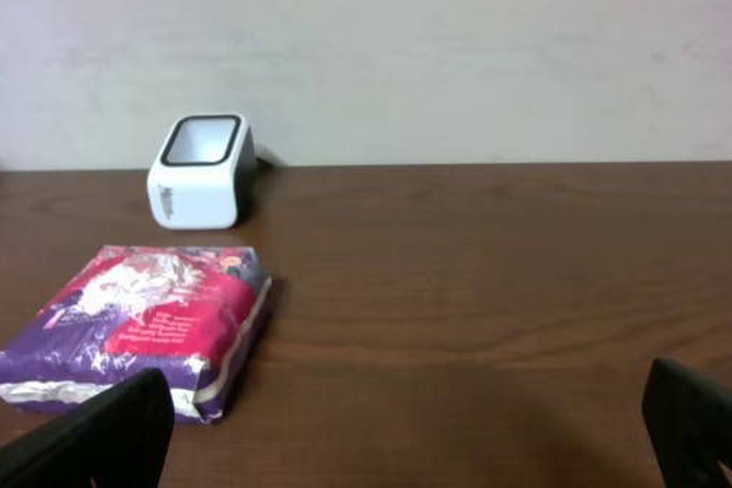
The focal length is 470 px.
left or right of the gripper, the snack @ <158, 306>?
left
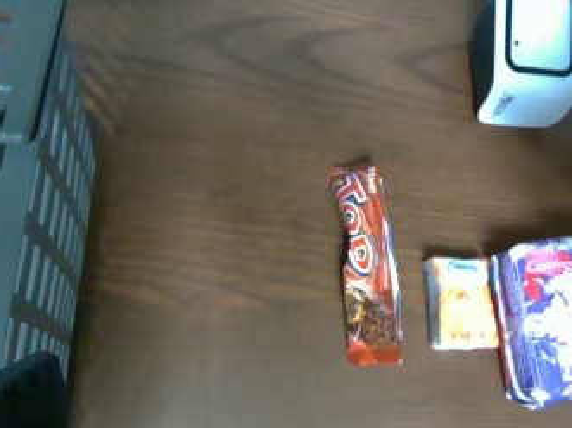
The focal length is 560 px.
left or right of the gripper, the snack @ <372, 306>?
right
